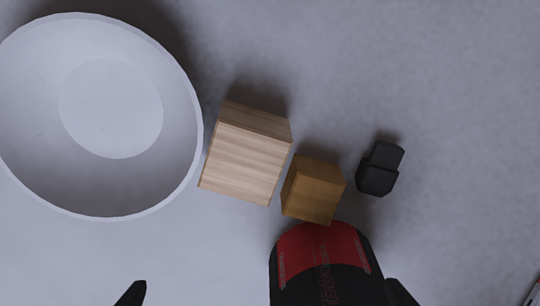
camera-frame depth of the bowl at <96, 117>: 26.3 centimetres
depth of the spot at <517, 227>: 30.3 centimetres
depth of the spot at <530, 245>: 30.9 centimetres
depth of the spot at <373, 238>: 30.4 centimetres
